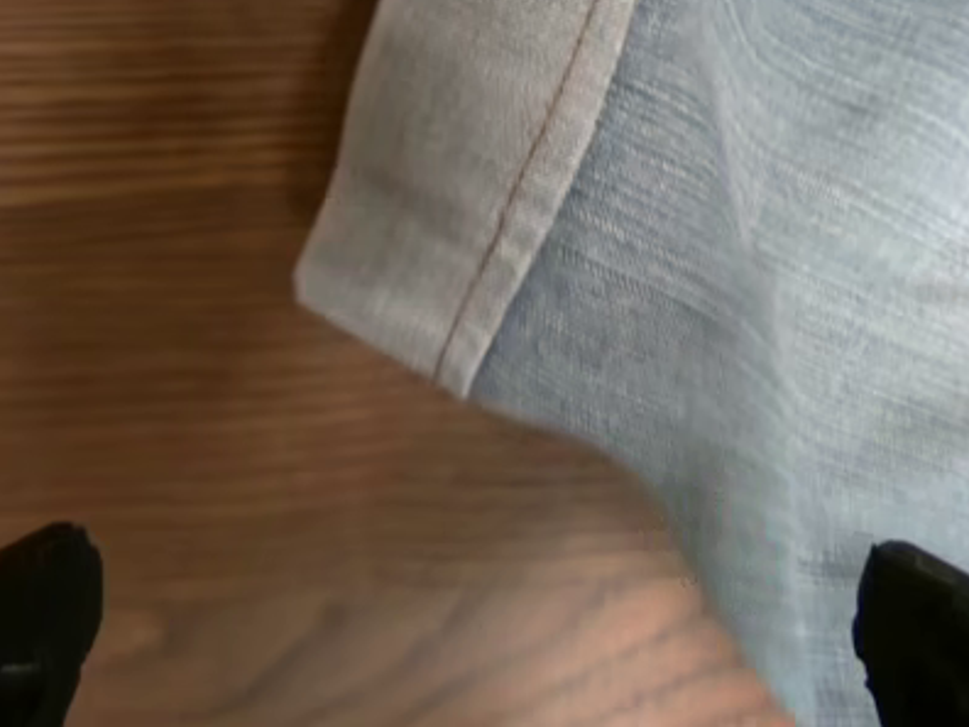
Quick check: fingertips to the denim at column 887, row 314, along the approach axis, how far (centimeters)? 8.2
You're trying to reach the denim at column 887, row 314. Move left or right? right
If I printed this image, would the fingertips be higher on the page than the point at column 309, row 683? yes
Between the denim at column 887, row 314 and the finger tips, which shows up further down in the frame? the finger tips
